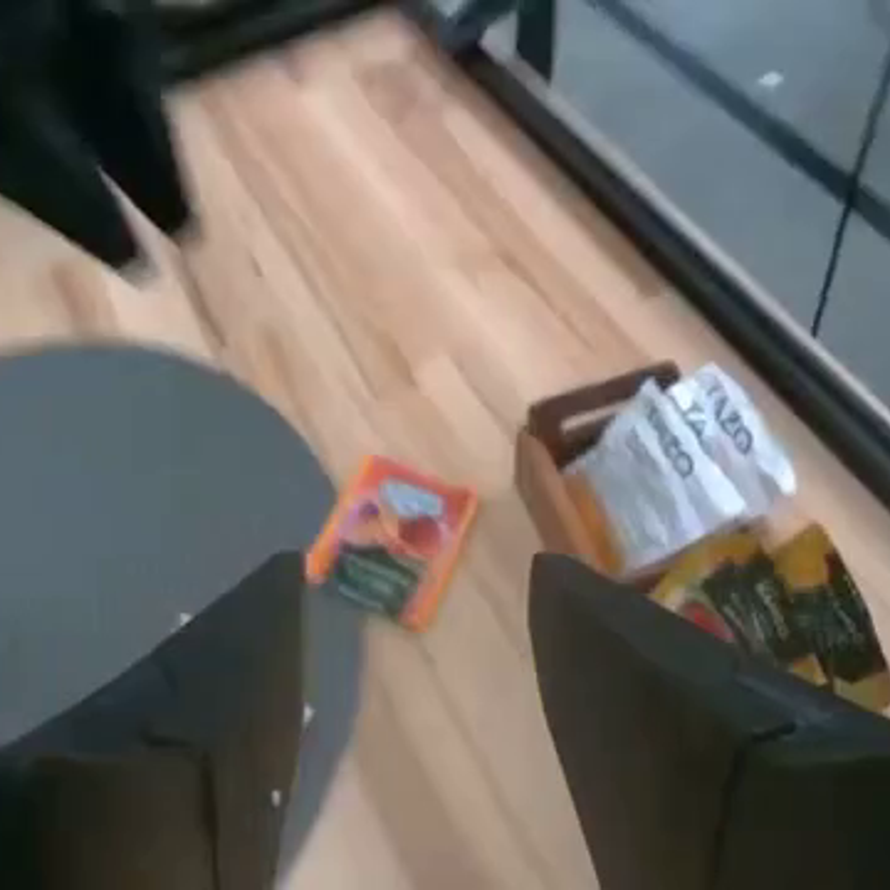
The orange packet located at <389, 545> lies roughly twenty-eight centimetres from the fingertips.
